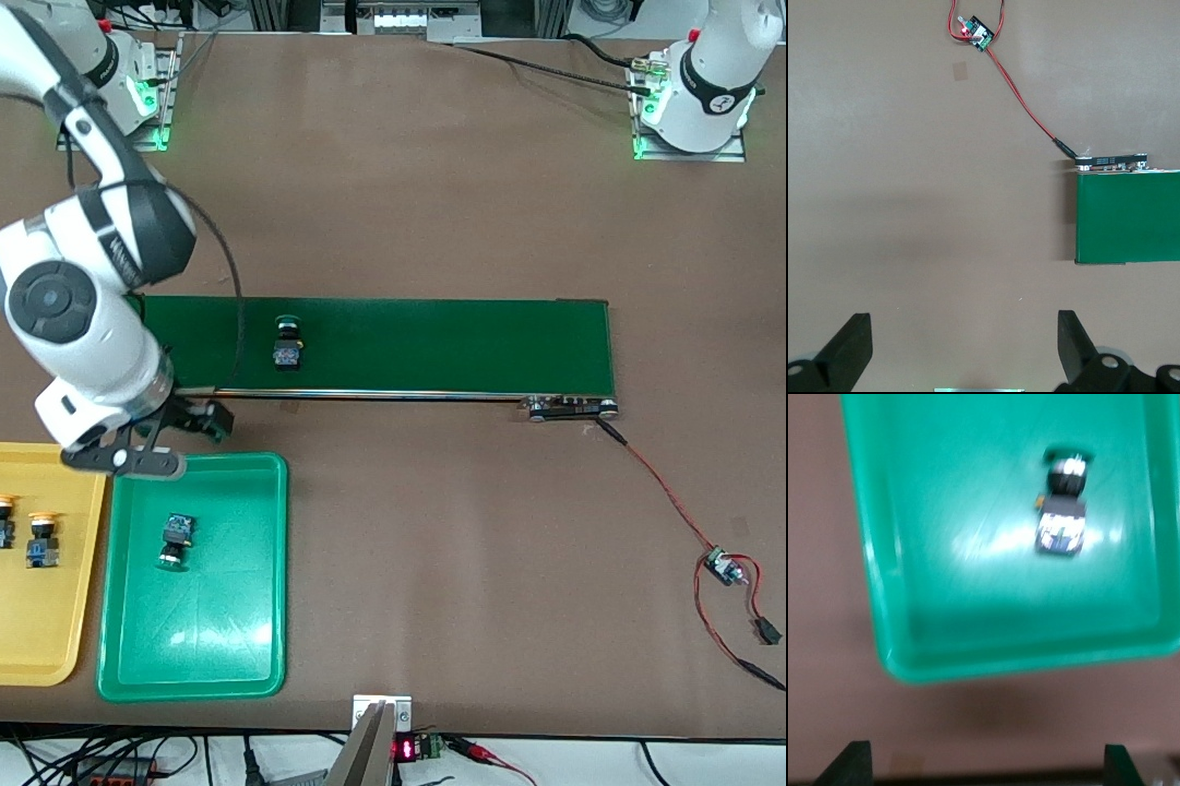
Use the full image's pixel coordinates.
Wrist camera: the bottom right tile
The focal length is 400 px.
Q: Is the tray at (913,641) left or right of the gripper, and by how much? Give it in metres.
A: left 0.075 metres
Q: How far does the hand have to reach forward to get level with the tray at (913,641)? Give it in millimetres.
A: around 171 millimetres
